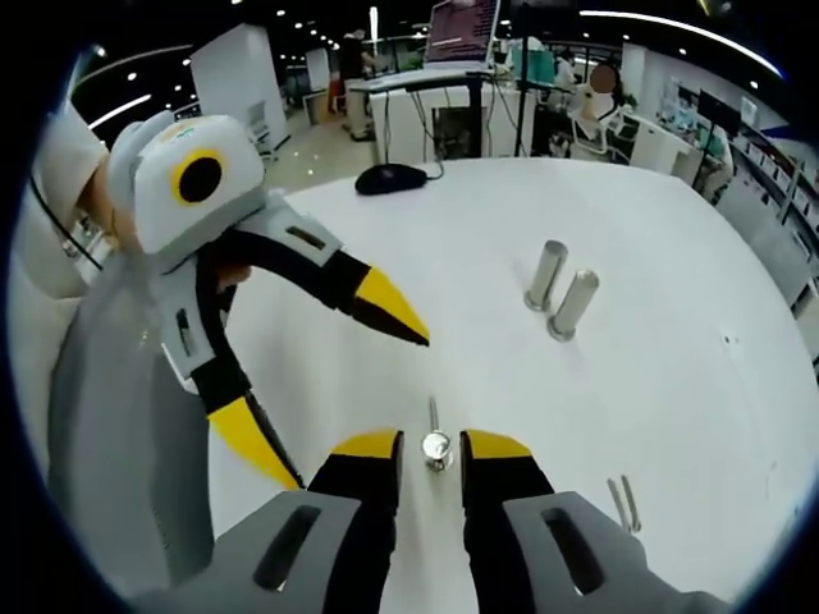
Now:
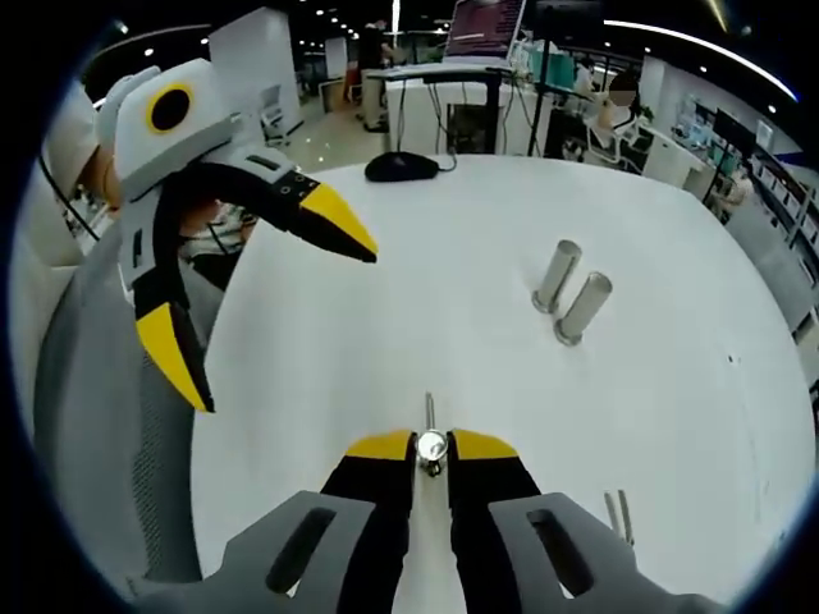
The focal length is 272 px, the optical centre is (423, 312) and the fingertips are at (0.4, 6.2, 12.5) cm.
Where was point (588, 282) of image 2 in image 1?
[576, 279]
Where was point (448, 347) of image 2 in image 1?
[447, 351]
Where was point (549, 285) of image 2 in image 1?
[540, 285]
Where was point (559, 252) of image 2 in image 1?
[547, 253]
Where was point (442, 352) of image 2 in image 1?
[442, 356]
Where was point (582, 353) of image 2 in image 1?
[576, 348]
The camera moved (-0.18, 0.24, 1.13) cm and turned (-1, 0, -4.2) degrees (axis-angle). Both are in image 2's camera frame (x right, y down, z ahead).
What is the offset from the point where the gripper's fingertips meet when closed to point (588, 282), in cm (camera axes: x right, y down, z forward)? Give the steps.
Same point in image 1: (576, 279)
Lens distortion: too large to triangulate
Depth ≈ 15.8 cm
Right of the camera ≈ 11.1 cm
Down from the camera ≈ -2.0 cm
Offset = (right, down, depth) − fingertips = (11.1, -2.0, 15.8) − (0.4, 6.2, 12.5) = (10.7, -8.2, 3.3) cm
Is that point where the fingertips would close? no
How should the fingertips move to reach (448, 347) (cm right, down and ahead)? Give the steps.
Same point in image 1: (447, 351)
Lens distortion: small
Without the rotation = (447, 351) rotated by (1, 0, 4.2) degrees = (444, 348)
Disparity in x = 444 − 448 = -4 px, too small to triangulate
Depth ≈ 19.9 cm
Right of the camera = (x − centre x) × depth ÷ focal length = (448 − 423) × 19.9 ÷ 272 = 1.8 cm
Down from the camera = (y − centre y) × depth ÷ focal length = (347 − 312) × 19.9 ÷ 272 = 2.6 cm
Offset = (right, down, depth) − fingertips = (1.8, 2.6, 19.9) − (0.4, 6.2, 12.5) = (1.4, -3.6, 7.4) cm
Is that point where the fingertips would close? no
